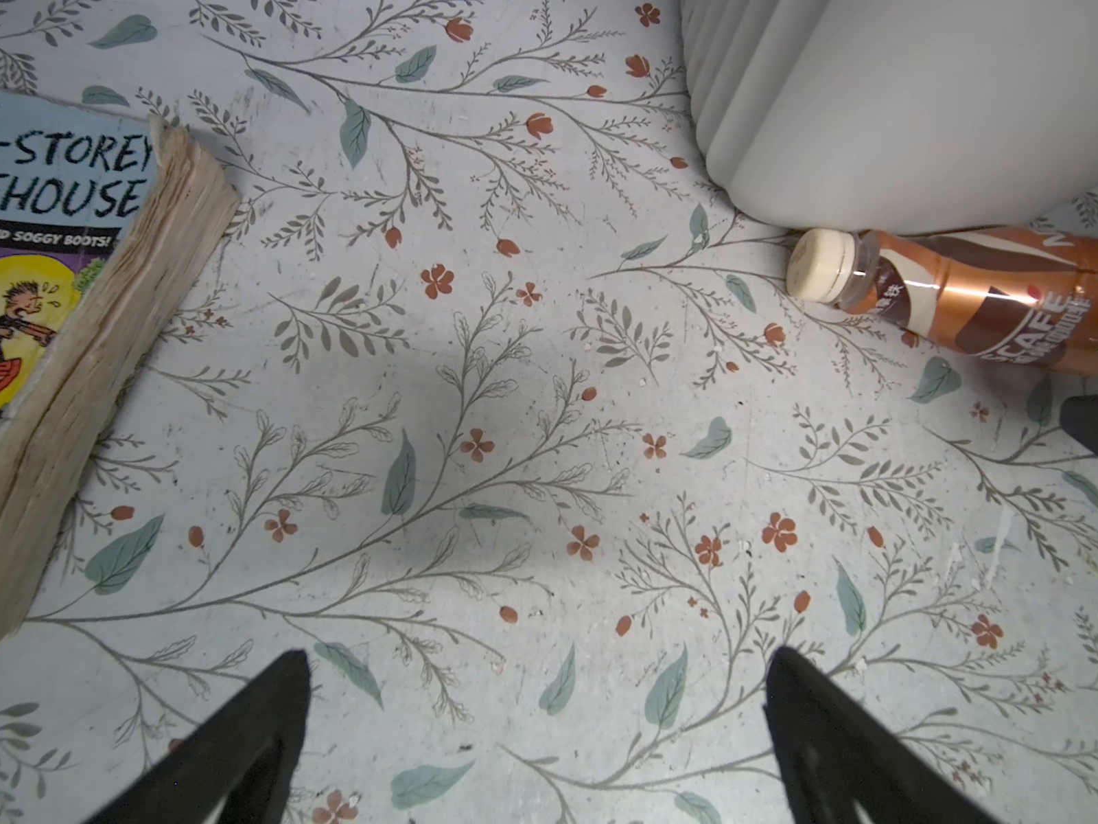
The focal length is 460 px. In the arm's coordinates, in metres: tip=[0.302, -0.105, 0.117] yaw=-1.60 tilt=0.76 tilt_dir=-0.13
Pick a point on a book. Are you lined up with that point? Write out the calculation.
Book: pixel (52, 213)
Where the gripper would land if lowered straight down: (507, 619)
Error right in the picture ≈ -0.187 m
Error up in the picture ≈ 0.150 m
Picture right, in the arm's axes = (cos(yaw), sin(yaw)) = (cos(-1.60), sin(-1.60)) = (-0.029, -1.000)
Picture up, in the arm's axes = (-sin(yaw), cos(yaw)) = (1.000, -0.029)
Move = error right × picture right + error up × picture up = -0.187 × (-0.029, -1.000) + 0.150 × (1.000, -0.029) = (0.155, 0.183) m
New position = tip + move = (0.302, -0.105) + (0.155, 0.183) = (0.457, 0.078) m
Distance to move = √(0.155² + 0.183²) = 0.240 m
Lined up (within 0.02 m)? 0.240 ≥ 0.02, so no
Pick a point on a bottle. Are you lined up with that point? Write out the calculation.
Bottle: pixel (1059, 301)
Where the gripper would land if lowered straight down: (507, 619)
Error right in the picture ≈ 0.237 m
Error up in the picture ≈ 0.122 m
Picture right, in the arm's axes = (cos(yaw), sin(yaw)) = (cos(-1.60), sin(-1.60)) = (-0.029, -1.000)
Picture up, in the arm's axes = (-sin(yaw), cos(yaw)) = (1.000, -0.029)
Move = error right × picture right + error up × picture up = 0.237 × (-0.029, -1.000) + 0.122 × (1.000, -0.029) = (0.115, -0.241) m
New position = tip + move = (0.302, -0.105) + (0.115, -0.241) = (0.417, -0.346) m
Distance to move = √(0.115² + (-0.241)²) = 0.267 m
Lined up (within 0.02 m)? 0.267 ≥ 0.02, so no
